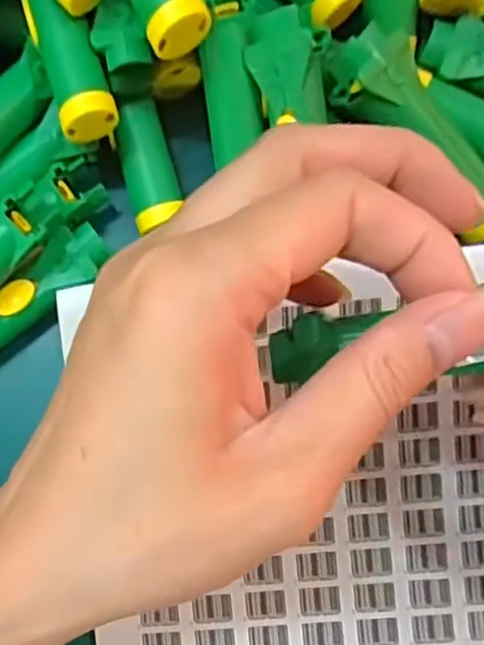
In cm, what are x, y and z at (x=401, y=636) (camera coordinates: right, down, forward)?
(5.9, 11.7, 24.4)

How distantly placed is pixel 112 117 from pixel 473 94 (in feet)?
0.41

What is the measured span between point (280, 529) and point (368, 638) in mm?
136

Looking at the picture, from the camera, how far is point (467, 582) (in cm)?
24.9

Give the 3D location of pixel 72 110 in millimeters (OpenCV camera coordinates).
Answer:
(-57, -68, 232)

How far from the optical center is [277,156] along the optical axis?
0.17 metres

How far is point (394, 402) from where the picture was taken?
15.1 centimetres

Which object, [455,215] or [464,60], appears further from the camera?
[464,60]

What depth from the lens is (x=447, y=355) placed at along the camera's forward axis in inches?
6.23

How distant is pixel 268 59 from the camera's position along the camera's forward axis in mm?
237

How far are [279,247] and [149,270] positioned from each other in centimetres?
2.6

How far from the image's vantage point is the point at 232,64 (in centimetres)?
24.2

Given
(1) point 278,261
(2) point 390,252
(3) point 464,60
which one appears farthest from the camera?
(3) point 464,60

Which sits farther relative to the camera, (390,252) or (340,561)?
(340,561)

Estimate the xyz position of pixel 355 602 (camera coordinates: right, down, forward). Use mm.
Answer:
(42, 104, 244)

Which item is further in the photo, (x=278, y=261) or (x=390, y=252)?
(x=390, y=252)

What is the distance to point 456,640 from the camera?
24.5 centimetres

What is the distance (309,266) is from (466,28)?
153 mm

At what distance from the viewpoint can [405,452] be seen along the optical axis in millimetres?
253

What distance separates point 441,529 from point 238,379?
148 millimetres

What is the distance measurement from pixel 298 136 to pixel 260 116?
3.26 inches

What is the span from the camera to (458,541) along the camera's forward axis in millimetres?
251

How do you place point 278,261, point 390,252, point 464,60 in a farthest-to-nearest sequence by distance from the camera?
point 464,60, point 390,252, point 278,261
